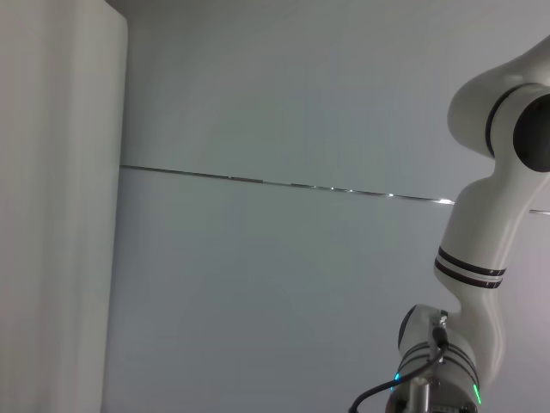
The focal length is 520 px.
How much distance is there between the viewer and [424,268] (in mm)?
834

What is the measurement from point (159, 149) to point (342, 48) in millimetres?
303

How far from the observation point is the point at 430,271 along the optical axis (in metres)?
0.834

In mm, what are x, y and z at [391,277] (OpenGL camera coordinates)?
(177, -111, -833)

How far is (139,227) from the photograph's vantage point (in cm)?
79.1

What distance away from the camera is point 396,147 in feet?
2.593

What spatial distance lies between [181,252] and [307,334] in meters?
0.241

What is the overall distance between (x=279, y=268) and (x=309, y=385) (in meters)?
0.205

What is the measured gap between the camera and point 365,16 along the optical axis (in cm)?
74.2

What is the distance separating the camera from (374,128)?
782 millimetres

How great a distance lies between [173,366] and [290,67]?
499 millimetres

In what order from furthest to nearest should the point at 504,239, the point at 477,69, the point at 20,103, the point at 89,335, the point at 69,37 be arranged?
1. the point at 477,69
2. the point at 89,335
3. the point at 504,239
4. the point at 69,37
5. the point at 20,103

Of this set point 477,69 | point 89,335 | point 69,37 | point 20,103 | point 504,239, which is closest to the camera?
point 20,103

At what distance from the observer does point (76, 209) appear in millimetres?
532

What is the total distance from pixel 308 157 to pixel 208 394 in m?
0.417

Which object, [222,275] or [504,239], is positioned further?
[222,275]

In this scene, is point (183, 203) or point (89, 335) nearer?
point (89, 335)

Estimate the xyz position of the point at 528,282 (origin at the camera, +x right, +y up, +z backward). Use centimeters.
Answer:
(40.1, -12.1, -85.0)

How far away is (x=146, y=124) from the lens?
756 mm

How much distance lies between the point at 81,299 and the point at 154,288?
0.687 feet

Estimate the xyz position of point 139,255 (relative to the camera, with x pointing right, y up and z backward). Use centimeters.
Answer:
(-21.6, -7.4, -80.0)

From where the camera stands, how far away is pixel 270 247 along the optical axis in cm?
81.2

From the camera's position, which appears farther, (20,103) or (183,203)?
(183,203)
